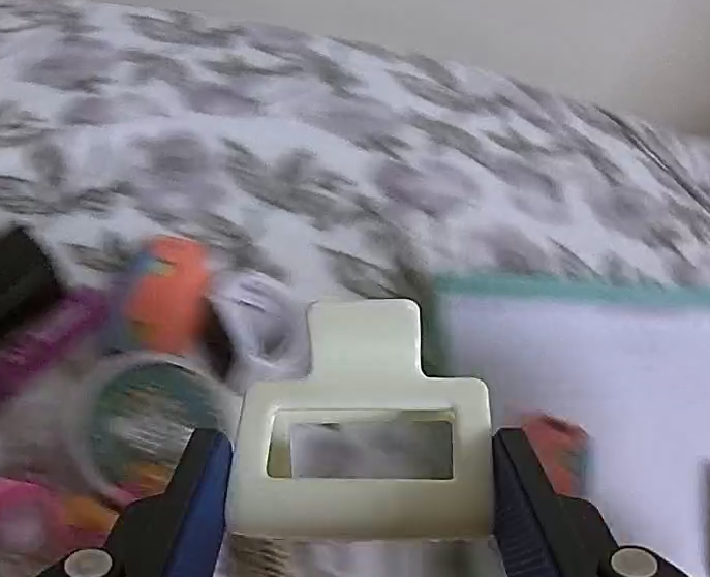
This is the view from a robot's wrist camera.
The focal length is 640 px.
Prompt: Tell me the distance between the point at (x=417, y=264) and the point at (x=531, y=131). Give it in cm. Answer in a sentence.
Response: The Euclidean distance from the point at (x=417, y=264) to the point at (x=531, y=131) measures 17.9 cm.

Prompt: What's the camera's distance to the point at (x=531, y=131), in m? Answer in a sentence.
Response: The point at (x=531, y=131) appears at a camera distance of 0.463 m.

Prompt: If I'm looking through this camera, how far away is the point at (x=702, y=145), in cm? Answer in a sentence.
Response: The distance from the camera to the point at (x=702, y=145) is 51.9 cm.

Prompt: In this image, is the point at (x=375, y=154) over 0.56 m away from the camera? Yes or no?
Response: No

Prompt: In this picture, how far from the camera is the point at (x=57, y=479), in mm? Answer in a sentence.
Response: In camera coordinates, the point at (x=57, y=479) has a depth of 247 mm.

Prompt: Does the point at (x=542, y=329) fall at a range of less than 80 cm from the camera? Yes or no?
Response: Yes

